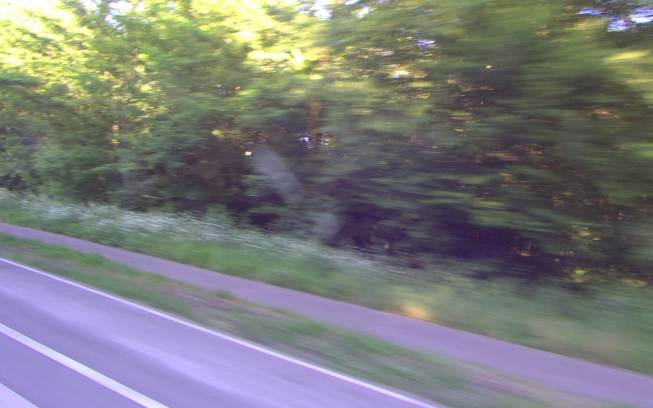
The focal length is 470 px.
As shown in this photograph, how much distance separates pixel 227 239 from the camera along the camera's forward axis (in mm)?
14116

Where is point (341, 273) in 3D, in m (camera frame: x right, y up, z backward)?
(0.35, -1.49, -10.42)

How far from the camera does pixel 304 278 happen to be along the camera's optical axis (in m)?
10.7

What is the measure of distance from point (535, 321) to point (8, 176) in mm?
26816

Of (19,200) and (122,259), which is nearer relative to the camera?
(122,259)

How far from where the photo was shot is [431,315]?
8.70 meters

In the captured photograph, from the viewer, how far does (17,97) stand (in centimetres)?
1978

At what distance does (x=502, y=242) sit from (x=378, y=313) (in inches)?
172

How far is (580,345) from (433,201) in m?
3.62

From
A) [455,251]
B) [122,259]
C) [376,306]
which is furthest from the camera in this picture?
[122,259]

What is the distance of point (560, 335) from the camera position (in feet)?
24.3

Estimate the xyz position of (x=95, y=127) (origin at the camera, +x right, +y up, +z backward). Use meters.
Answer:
(-10.04, 3.18, -22.30)

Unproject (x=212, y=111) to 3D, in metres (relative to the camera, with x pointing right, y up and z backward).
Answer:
(-3.45, 2.74, -15.31)

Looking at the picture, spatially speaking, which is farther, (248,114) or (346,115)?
(248,114)

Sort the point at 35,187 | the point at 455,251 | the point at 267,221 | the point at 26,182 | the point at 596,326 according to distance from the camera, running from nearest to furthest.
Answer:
1. the point at 596,326
2. the point at 455,251
3. the point at 267,221
4. the point at 35,187
5. the point at 26,182

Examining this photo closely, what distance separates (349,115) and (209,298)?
181 inches

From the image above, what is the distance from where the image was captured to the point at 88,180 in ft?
63.6

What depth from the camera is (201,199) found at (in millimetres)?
16678

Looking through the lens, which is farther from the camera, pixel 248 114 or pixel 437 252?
pixel 248 114

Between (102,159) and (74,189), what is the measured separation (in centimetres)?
163

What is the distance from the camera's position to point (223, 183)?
21.0 metres

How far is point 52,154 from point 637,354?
66.4 feet

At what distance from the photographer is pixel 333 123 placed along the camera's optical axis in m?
11.2
